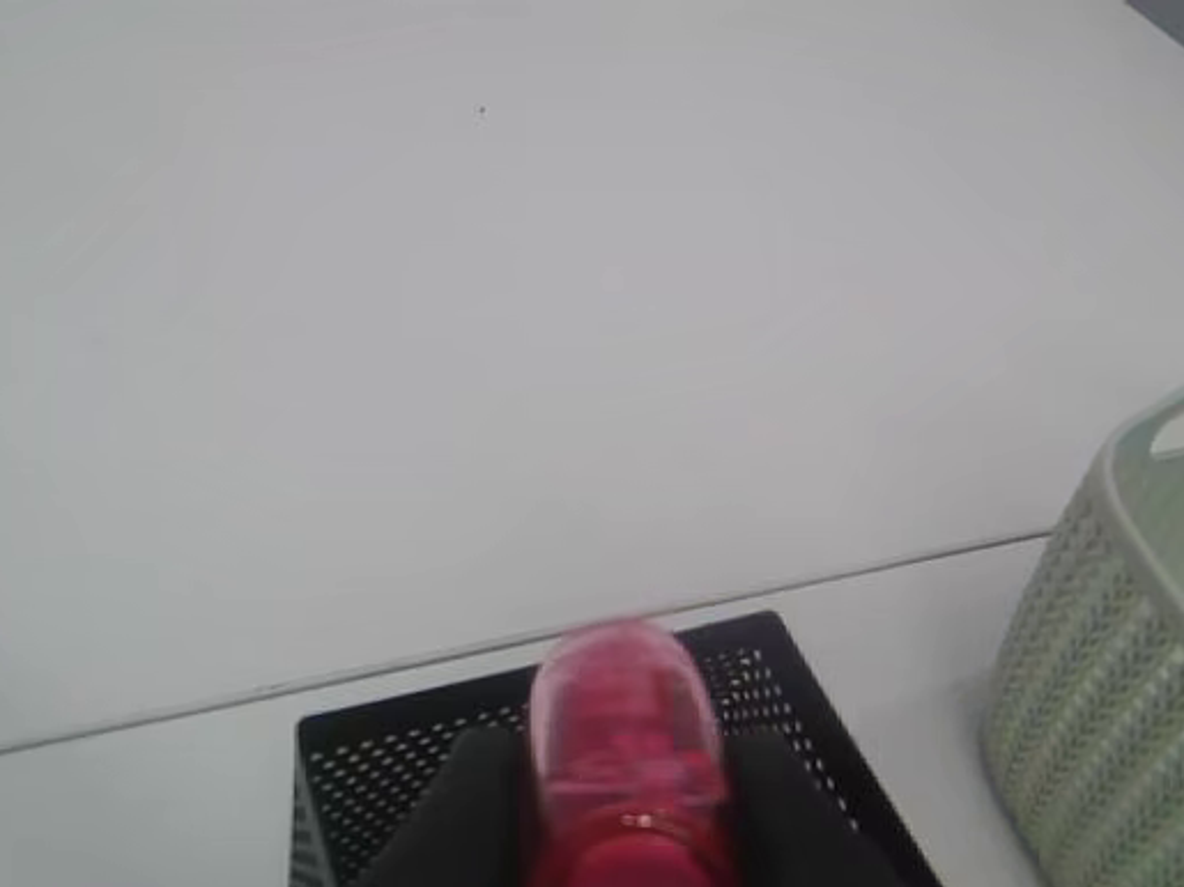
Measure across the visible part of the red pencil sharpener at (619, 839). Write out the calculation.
Real size ≈ 1.6 cm
Opposite edges: (539, 839), (727, 839)
Apparent size = 727 - 539 = 188 px
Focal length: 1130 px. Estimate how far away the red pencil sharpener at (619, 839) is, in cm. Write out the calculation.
Distance from the camera = focal length · real size / apparent size = 1130 · 1.6 / 188 = 9.6 cm
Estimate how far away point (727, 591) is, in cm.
31.9
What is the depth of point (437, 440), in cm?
33.6
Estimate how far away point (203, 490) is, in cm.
30.4
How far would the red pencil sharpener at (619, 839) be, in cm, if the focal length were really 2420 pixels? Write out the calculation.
Distance from the camera = focal length · real size / apparent size = 2420 · 1.6 / 188 = 20.6 cm
